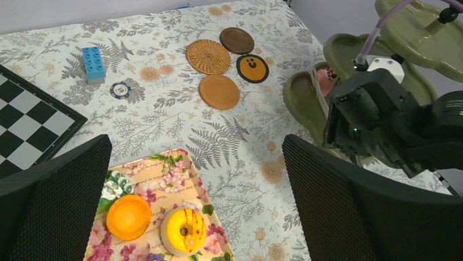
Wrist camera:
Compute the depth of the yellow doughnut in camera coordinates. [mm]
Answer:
about 448 millimeters
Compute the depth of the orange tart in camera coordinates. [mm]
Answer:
about 416 millimeters
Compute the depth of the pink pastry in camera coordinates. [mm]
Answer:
about 666 millimeters
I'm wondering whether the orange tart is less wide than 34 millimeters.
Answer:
no
